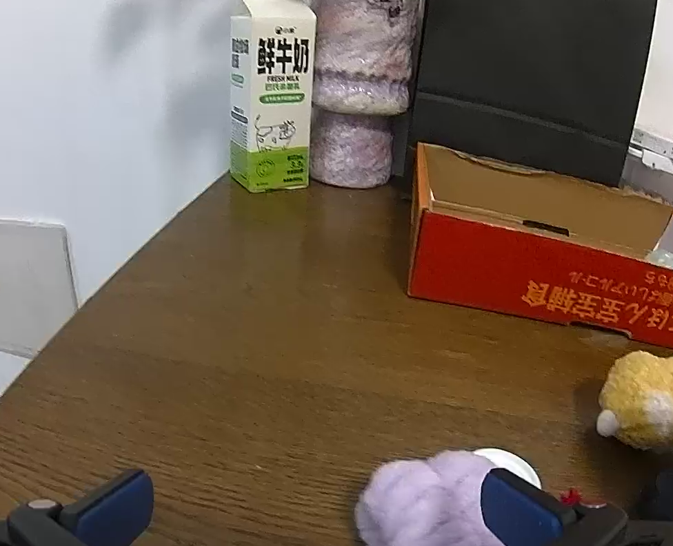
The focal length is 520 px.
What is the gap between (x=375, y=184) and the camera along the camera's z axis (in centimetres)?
60.4

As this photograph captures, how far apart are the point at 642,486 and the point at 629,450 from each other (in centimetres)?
2.9

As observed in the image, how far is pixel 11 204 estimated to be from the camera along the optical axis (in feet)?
2.666

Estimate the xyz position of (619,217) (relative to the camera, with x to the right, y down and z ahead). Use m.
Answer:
(0.331, -0.074, 0.538)

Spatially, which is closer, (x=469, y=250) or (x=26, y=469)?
(x=26, y=469)

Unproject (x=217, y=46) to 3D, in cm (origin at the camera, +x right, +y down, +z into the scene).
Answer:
(-15.9, -31.8, 65.0)

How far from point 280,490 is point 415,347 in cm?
14.3

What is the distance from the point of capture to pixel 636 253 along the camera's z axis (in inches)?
21.50

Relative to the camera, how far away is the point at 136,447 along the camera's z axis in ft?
0.749

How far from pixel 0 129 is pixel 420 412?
867 millimetres

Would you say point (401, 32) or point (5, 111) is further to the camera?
point (5, 111)

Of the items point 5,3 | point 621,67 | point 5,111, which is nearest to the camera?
point 621,67

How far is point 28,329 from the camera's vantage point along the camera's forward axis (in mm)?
932

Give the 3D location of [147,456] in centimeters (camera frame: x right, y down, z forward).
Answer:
(-9.1, 8.7, 22.5)

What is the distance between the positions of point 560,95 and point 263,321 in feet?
1.345

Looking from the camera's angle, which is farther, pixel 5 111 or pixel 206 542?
pixel 5 111

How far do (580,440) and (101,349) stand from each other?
0.969 ft

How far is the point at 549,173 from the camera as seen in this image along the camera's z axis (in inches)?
20.95

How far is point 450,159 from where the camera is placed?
54.6cm

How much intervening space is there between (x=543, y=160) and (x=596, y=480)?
0.397 meters

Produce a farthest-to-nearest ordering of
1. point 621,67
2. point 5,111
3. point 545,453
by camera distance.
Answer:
point 5,111
point 621,67
point 545,453

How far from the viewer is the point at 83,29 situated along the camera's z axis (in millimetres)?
656

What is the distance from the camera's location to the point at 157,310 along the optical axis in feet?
1.113
